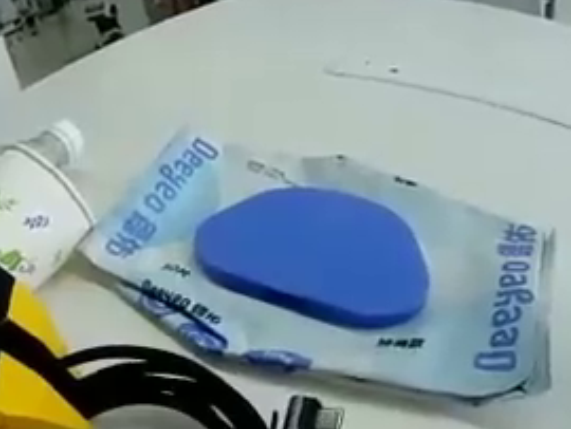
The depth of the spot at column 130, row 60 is 0.578 m.
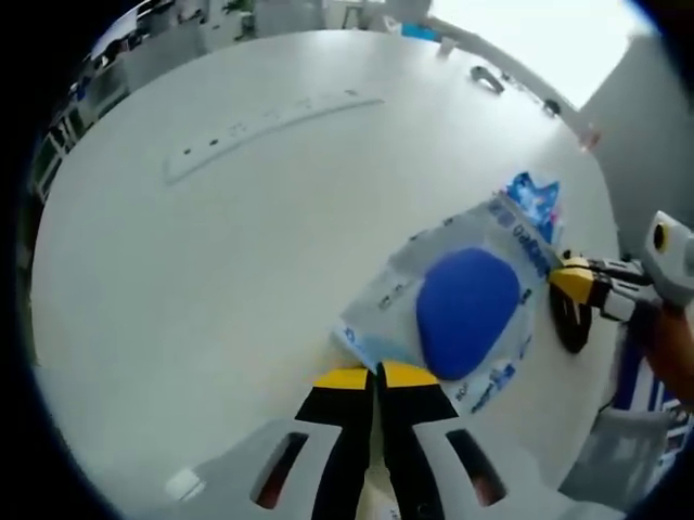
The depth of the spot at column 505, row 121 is 0.374 m.
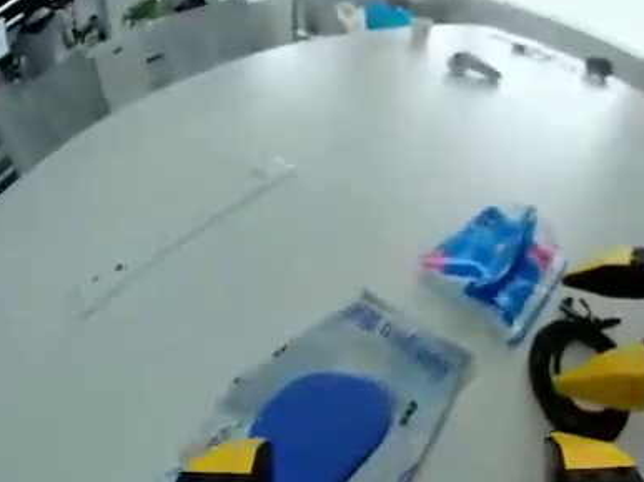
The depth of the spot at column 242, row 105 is 0.610 m.
